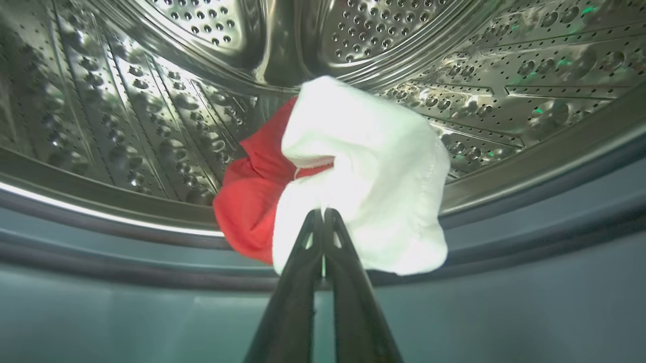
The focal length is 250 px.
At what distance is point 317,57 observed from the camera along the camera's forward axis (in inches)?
13.00

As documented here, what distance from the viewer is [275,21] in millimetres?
298

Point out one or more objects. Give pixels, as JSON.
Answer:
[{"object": "grey ring", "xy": [101, 251]}, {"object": "white-and-red clothes", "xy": [363, 176]}]

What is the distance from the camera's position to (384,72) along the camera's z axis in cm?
33.7

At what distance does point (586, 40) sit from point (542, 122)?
7.1 cm

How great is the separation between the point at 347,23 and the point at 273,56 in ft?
0.34

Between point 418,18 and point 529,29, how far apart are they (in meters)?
0.12

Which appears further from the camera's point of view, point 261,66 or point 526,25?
point 261,66

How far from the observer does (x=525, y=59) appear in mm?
224

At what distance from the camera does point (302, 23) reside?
30.0 centimetres

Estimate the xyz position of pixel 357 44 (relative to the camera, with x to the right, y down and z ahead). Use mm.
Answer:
(45, -201, 319)

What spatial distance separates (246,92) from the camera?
0.33 m

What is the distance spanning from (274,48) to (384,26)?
14.4cm

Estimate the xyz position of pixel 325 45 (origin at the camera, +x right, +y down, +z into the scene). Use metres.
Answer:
(0.002, -0.201, 0.321)

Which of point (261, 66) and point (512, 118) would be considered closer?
point (512, 118)

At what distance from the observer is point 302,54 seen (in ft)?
1.07

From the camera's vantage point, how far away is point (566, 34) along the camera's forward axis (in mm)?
195
